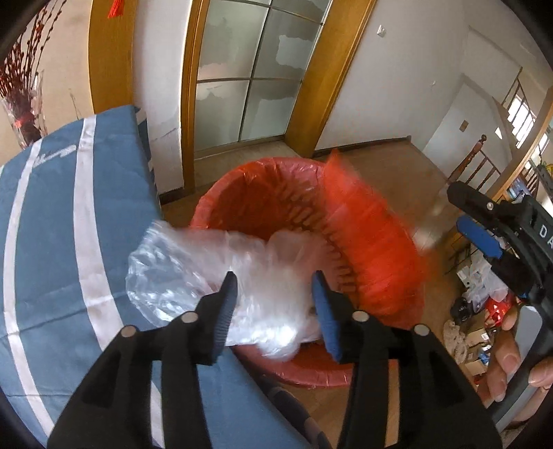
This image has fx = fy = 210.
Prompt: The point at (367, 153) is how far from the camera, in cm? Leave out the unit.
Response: 210.2

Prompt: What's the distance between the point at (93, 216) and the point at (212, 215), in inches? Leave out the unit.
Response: 5.0

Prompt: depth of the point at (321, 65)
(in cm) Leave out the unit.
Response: 111.1

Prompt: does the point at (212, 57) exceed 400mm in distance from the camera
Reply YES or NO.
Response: YES

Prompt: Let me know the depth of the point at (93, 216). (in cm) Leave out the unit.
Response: 15.3

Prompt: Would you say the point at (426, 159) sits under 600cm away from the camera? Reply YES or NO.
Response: YES

